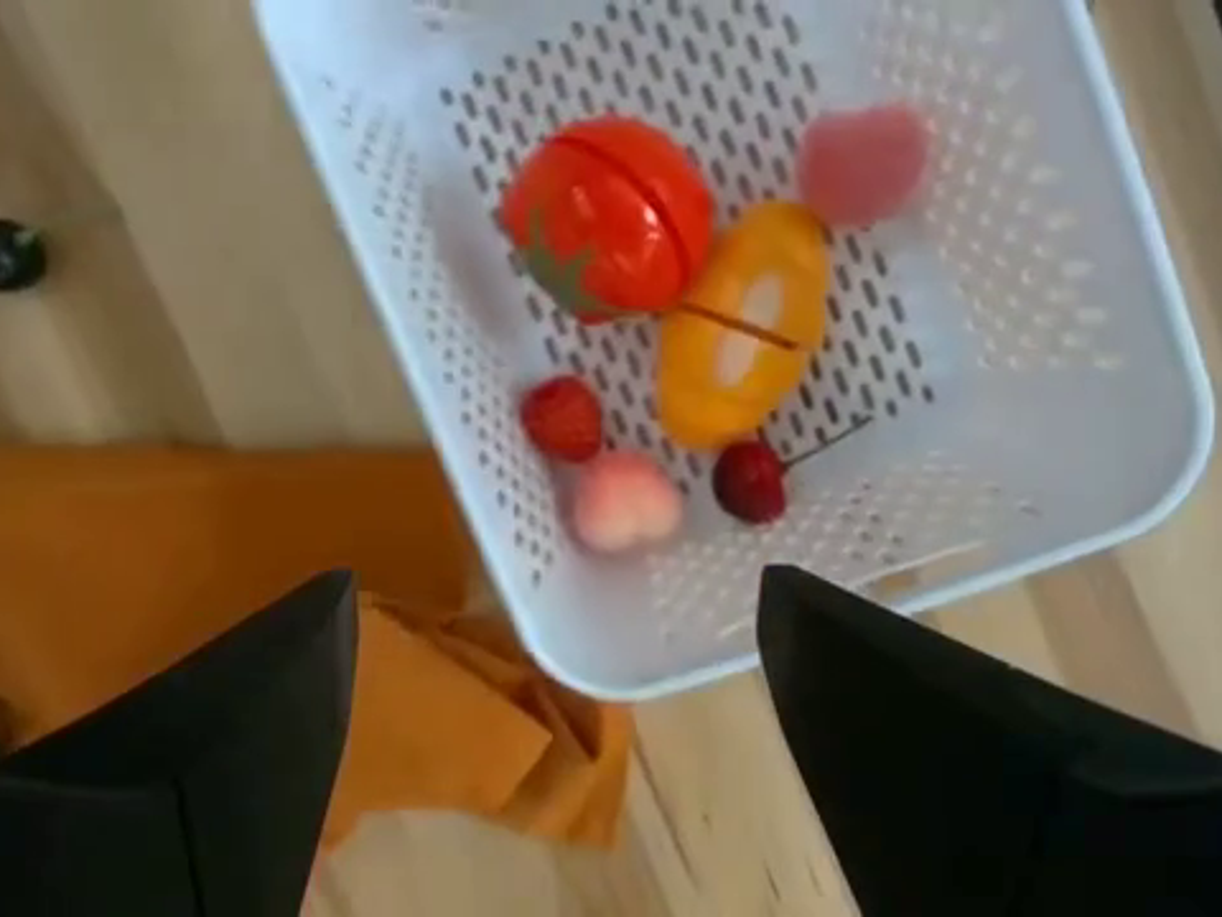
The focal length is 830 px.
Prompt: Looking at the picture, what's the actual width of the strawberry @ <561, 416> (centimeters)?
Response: 2.4

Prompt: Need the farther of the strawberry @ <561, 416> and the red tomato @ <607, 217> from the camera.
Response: strawberry

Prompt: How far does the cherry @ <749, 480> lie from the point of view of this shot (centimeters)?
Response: 24.1

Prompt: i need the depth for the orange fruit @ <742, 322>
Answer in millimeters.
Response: 217

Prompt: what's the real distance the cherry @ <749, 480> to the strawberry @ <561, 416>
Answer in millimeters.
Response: 58

